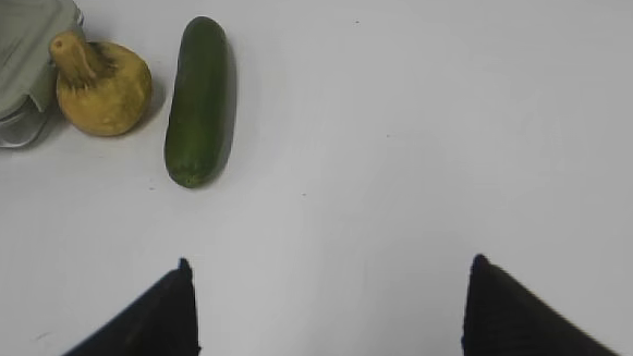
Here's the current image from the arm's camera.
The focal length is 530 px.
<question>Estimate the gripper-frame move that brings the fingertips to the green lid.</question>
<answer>left by 0.235 meters, up by 0.020 meters, forward by 0.347 meters</answer>
